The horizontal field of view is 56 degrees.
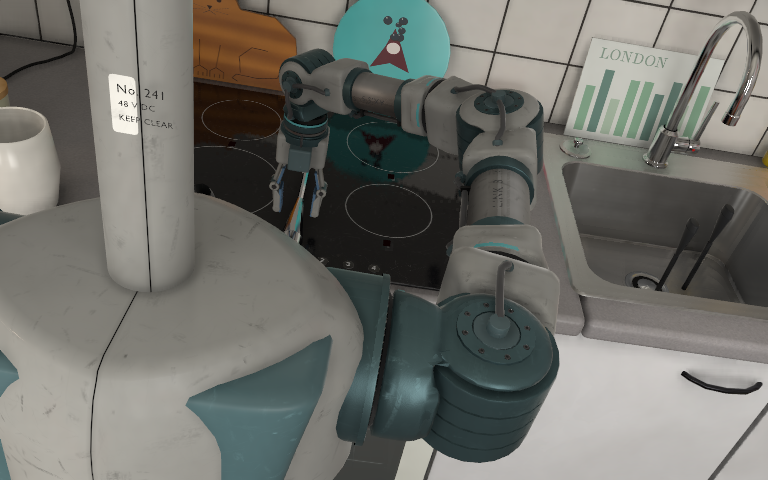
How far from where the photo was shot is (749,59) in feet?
3.884

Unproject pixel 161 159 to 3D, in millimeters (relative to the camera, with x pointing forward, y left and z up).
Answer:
(378, 117, 42)

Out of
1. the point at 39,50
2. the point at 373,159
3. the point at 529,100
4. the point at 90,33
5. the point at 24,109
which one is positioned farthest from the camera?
the point at 39,50

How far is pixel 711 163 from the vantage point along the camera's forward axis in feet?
5.080

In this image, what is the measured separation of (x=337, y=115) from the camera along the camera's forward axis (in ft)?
4.756

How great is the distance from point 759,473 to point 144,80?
4.617 ft

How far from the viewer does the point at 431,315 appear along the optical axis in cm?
50.9

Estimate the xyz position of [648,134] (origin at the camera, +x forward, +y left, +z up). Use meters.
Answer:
(1.544, -0.569, 0.227)

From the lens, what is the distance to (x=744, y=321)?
115.7cm

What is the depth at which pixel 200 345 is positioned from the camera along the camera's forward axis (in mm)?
404

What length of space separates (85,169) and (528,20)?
0.883 metres

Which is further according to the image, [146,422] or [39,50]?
[39,50]

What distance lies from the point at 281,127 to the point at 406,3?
1.718 ft

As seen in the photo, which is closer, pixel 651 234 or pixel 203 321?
pixel 203 321

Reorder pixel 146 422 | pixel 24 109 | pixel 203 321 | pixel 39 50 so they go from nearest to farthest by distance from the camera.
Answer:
pixel 146 422 → pixel 203 321 → pixel 24 109 → pixel 39 50

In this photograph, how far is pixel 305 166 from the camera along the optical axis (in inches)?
40.54

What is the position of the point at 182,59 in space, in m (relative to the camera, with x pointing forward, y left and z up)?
(0.355, 0.100, 0.089)

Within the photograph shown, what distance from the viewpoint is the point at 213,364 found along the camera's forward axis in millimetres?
402

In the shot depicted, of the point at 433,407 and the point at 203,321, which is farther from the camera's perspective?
the point at 433,407

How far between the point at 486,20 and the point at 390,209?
0.481 metres

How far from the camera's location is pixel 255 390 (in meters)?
0.405

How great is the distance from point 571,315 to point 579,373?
155mm

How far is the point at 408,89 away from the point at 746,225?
3.239ft
